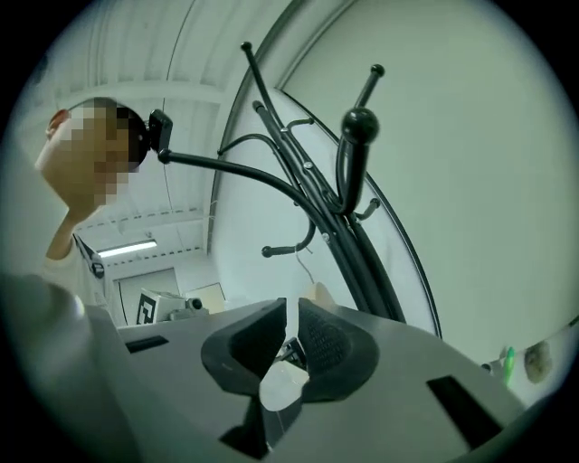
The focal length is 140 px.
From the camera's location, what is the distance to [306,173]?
0.17 meters

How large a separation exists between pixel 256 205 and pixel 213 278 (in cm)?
322.9

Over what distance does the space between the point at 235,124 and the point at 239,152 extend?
362 millimetres

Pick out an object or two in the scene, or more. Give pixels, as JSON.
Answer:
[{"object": "wire hook", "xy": [309, 275]}]

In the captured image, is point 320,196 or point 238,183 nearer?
point 320,196

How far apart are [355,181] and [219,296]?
3.59m

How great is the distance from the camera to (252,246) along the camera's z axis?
1069 mm

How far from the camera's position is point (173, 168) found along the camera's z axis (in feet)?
4.14

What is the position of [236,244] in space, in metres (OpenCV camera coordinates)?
(-0.572, 0.149, 1.394)

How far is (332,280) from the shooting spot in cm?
51.7

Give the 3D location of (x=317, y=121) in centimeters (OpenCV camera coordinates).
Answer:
(14.7, -60.2, 63.0)

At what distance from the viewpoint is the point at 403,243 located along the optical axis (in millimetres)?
342

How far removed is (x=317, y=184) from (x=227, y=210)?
1560mm

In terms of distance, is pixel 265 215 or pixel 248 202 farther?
pixel 248 202

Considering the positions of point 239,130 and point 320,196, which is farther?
point 239,130

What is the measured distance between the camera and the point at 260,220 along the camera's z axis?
3.047ft

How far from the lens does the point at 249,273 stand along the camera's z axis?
1.21m

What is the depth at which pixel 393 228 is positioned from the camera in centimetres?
36.6
